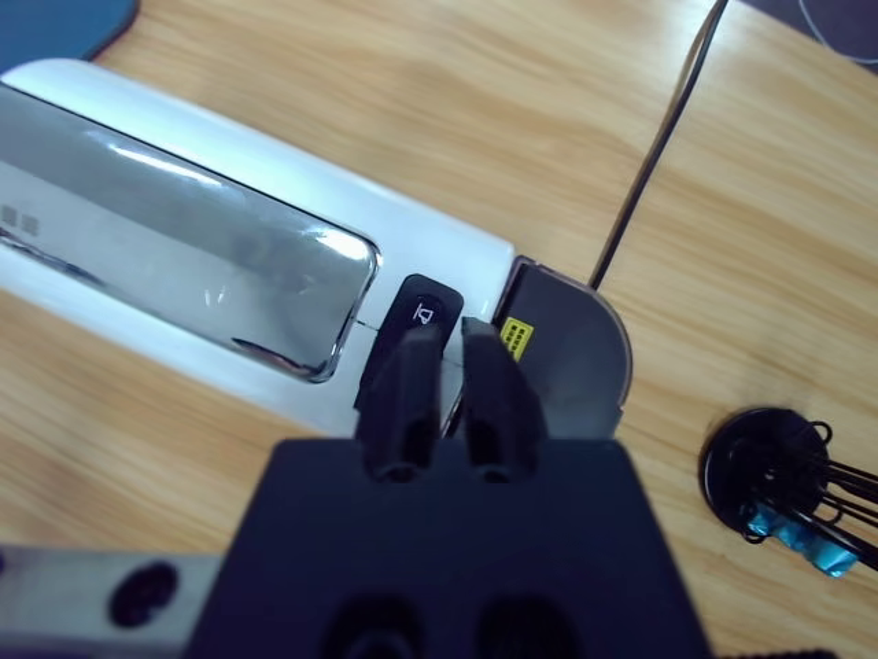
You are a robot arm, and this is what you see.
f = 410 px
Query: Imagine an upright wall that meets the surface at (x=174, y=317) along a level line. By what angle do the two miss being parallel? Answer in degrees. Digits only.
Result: 72
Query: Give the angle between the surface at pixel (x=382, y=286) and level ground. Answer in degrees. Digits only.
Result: 8
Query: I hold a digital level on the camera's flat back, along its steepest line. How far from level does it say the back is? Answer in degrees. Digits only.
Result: 2
